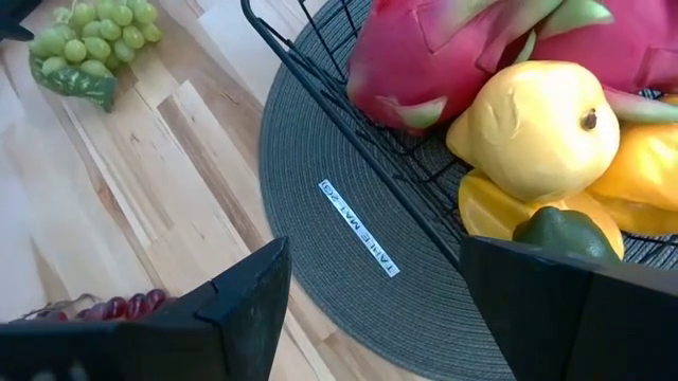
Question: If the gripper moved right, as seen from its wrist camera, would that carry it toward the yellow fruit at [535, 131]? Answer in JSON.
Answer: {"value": "yes"}

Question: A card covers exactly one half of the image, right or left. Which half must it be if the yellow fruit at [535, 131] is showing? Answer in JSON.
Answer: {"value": "left"}

